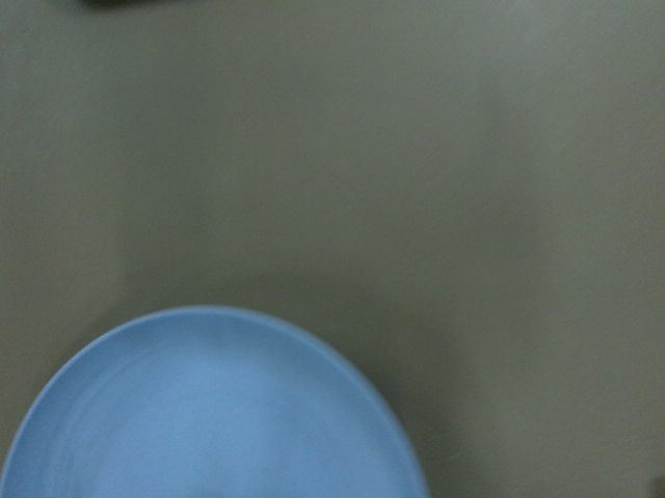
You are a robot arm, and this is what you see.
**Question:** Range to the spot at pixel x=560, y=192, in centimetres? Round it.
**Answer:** 23 cm from the camera.

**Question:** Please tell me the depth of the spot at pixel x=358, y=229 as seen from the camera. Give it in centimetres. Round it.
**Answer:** 24 cm or so.

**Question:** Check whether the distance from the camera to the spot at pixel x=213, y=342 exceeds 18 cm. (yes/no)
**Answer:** yes

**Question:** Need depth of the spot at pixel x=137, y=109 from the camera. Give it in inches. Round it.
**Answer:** 11 in, roughly.

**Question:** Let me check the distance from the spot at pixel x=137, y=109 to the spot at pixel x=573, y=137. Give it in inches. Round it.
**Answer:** They're about 9 in apart.

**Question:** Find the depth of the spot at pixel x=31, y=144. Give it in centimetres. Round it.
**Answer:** It's 28 cm away.

